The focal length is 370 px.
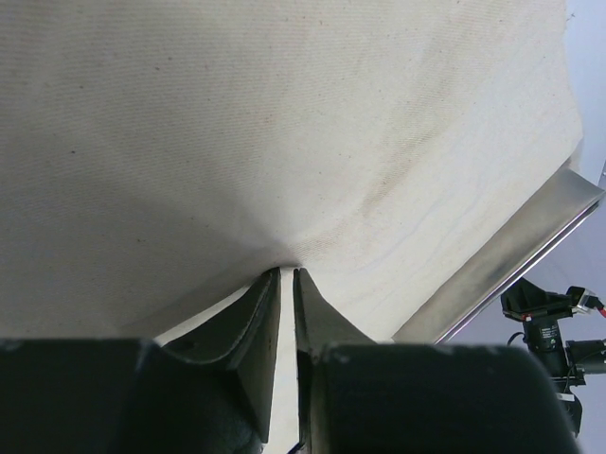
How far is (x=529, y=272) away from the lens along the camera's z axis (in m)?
0.883

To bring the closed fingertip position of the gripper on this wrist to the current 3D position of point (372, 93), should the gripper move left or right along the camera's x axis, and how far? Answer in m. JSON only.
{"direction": "right", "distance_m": 0.025}

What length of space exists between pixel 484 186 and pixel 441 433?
0.739 ft

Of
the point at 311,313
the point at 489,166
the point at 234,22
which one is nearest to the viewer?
the point at 234,22

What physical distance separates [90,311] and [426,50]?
11.8cm

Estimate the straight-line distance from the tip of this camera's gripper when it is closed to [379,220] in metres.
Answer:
0.050

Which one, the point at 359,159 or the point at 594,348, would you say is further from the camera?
the point at 594,348

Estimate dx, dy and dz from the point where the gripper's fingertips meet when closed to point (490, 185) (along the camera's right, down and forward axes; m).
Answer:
(0.124, -0.046, 0.082)

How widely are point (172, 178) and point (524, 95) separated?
16.2cm

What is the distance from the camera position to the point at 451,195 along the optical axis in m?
0.203

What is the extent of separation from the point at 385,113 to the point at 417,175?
0.174ft

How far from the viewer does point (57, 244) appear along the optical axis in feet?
0.255

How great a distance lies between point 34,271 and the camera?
8.0cm

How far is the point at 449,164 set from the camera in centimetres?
17.2

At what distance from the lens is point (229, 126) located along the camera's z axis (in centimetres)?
8.2

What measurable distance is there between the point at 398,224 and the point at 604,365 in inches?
27.23

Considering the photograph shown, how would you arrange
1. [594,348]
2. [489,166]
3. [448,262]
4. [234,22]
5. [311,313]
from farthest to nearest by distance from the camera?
1. [594,348]
2. [448,262]
3. [489,166]
4. [311,313]
5. [234,22]

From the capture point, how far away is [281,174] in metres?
0.104

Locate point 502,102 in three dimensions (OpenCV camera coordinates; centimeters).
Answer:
(8.7, -5.6, 15.9)

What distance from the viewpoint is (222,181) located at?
0.092 m

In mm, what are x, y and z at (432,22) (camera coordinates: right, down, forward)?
(35, -55, 97)

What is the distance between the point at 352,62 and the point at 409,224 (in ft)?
0.396

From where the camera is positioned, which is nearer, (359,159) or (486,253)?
(359,159)

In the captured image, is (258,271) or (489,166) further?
(489,166)

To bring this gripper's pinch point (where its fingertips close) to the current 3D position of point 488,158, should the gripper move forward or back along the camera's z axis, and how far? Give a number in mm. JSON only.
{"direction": "forward", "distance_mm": 47}

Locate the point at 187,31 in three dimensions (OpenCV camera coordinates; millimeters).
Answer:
(-19, -34, 63)

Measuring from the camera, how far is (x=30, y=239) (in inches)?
2.89
